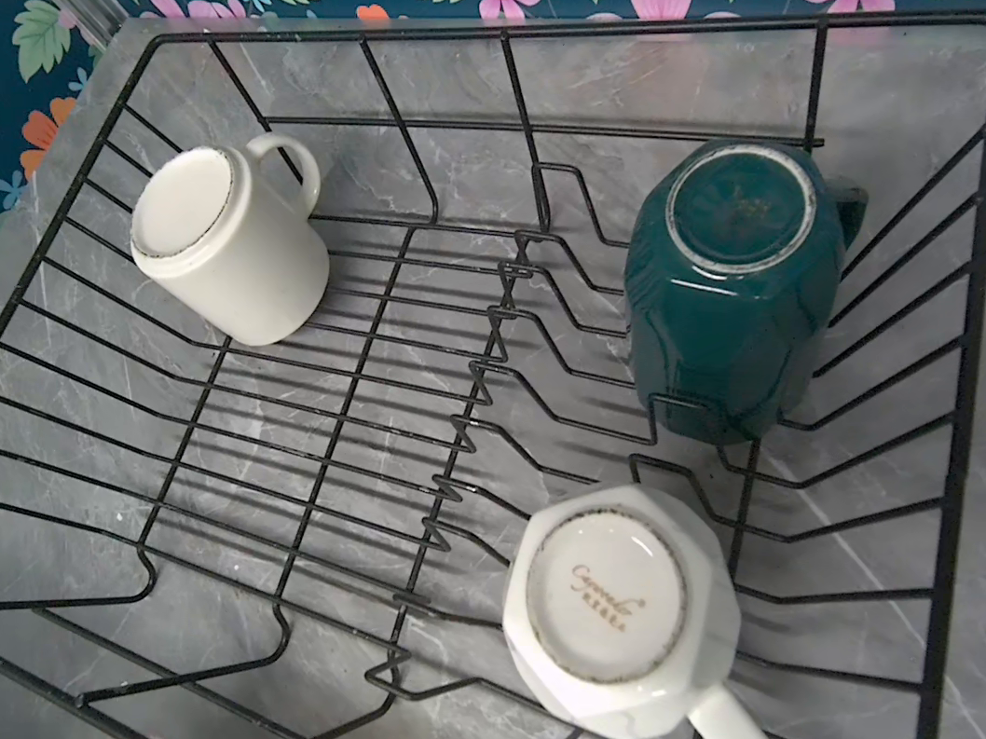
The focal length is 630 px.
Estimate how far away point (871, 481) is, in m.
0.294
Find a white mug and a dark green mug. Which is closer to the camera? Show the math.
White mug: at (225, 240), depth ≈ 33.2 cm
Dark green mug: at (747, 225), depth ≈ 20.3 cm
Compare the depths: 20.3 < 33.2
Answer: dark green mug
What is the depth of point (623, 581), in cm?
18.0
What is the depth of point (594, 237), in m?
0.381
